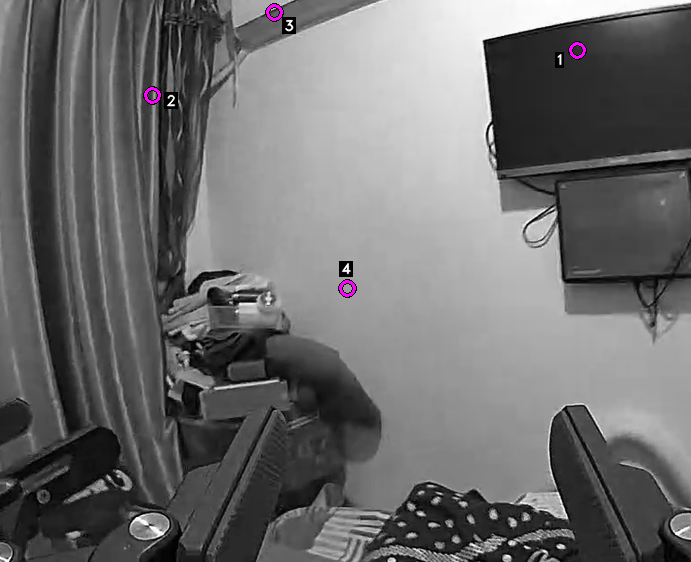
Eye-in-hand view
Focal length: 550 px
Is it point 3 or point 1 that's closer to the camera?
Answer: point 1
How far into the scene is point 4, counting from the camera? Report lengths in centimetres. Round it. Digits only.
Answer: 200
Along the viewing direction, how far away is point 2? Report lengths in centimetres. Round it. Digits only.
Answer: 209
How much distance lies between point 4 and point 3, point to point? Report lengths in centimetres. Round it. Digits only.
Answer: 111
